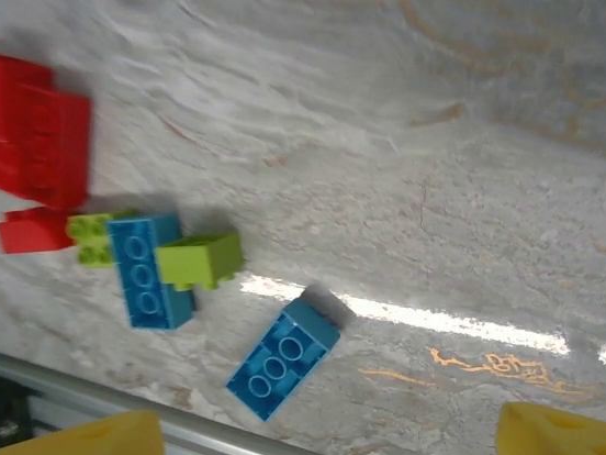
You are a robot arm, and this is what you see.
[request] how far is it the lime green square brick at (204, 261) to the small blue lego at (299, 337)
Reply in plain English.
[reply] Approximately 6.0 cm.
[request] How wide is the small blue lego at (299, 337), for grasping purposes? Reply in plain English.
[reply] It's about 3.0 cm across.
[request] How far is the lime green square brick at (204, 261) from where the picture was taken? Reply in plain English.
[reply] 20.9 cm or so.
